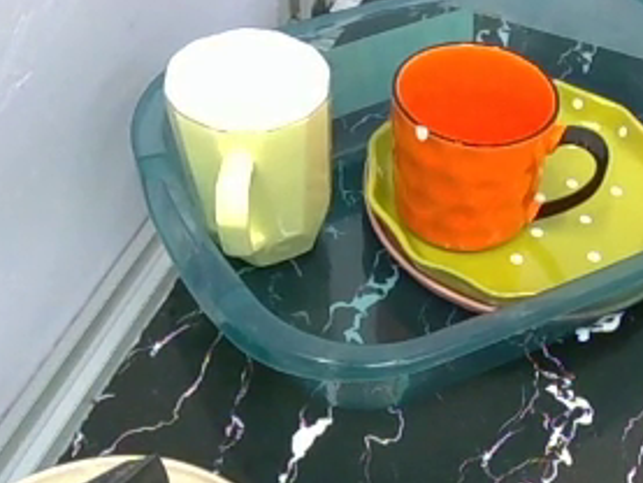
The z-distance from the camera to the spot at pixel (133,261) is 56.2 cm.
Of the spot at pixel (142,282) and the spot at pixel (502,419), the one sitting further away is the spot at pixel (142,282).
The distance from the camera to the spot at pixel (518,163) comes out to 48.0 cm.
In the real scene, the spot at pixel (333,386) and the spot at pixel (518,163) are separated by 15.3 cm, point to point.
